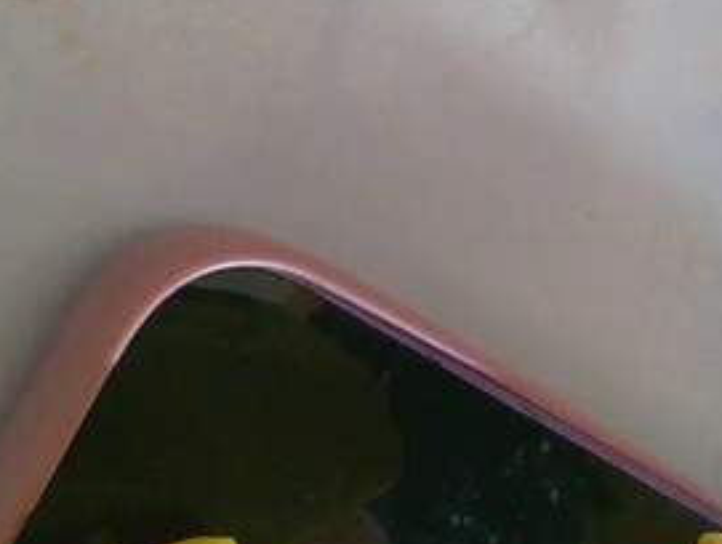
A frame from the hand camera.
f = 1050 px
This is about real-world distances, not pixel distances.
- If I drew a straight line from point column 73, row 454 to point column 257, row 401, how long would it be?
- 0.017 meters
- Find which of point column 257, row 401 and point column 699, row 44 lies farther from the camera.
- Point column 699, row 44
- Let me know whether point column 568, row 52 is farther from the camera than 0.075 meters. (yes/no)
- Yes
- What depth would a depth sensor at the camera report for point column 278, row 46?
- 0.105 meters
- Which is at a greater distance from the camera, point column 686, row 305 or point column 73, row 454?
- Point column 686, row 305
- Give me the depth of point column 502, row 201.
- 0.125 meters
- Point column 278, row 46 from point column 686, row 305, distance?
- 0.076 meters
